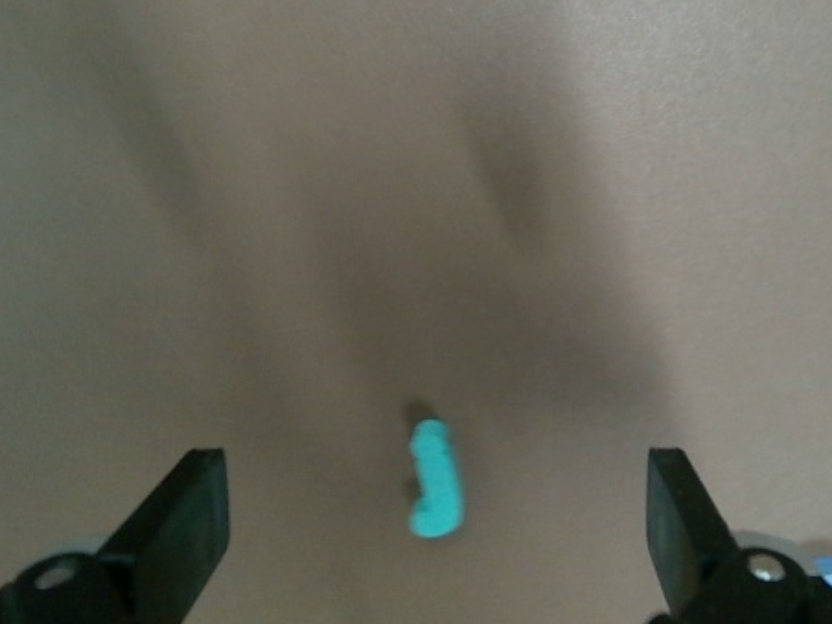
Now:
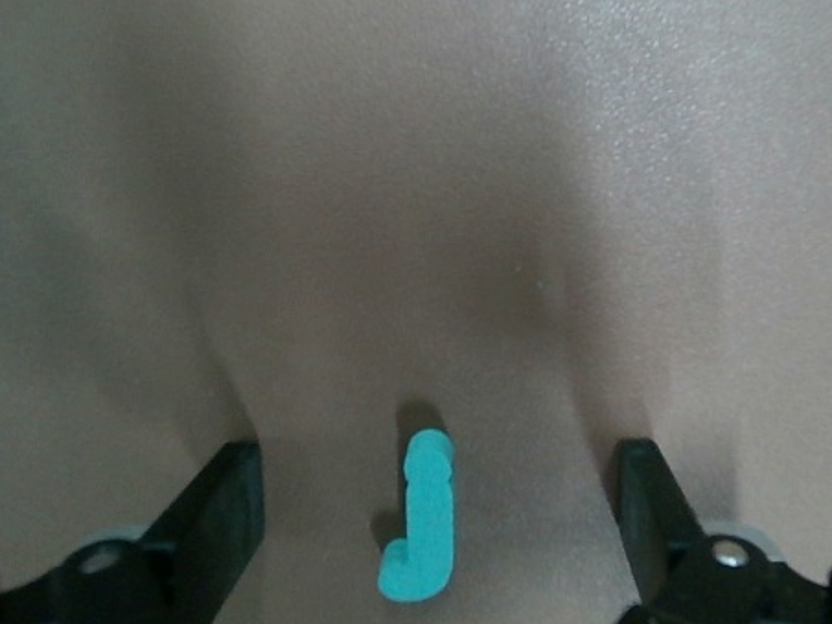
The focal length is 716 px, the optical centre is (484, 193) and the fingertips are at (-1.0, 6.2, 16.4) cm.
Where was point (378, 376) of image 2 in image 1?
[376, 376]
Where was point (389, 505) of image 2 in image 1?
[406, 475]
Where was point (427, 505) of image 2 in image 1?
[437, 473]
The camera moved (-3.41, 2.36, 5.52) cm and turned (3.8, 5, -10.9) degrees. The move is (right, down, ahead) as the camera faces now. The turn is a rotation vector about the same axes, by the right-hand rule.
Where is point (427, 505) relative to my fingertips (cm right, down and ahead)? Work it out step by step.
Match in image 1: (437, 473)
Lens distortion: small
With the camera's turn undone = (437, 473) rotated by (-3.8, -5, 10.9) degrees = (313, 512)
Disparity in x = 313 - 427 = -114 px
Pixels from centre = 313 - 484 = -171 px
Depth = (focal length * move right - pixels from centre * move ahead) / disparity = (716 * (-3.41) - (-171) * 5.52) / (-114) = (-2441.56 - (-943.92)) / (-114) = -1497.64 / (-114) = 13.1 cm
Right of the camera = (x - centre x) * depth / focal length = (427 - 484) * 13.1 / 716 = -1.0 cm
Down from the camera = (y - centre y) * depth / focal length = (505 - 193) * 13.1 / 716 = 5.7 cm
Offset = (right, down, depth) - fingertips = (-1.0, 5.7, 13.1) - (-1.0, 6.2, 16.4) = (0.0, -0.5, -3.3) cm
Between the fingers? maybe
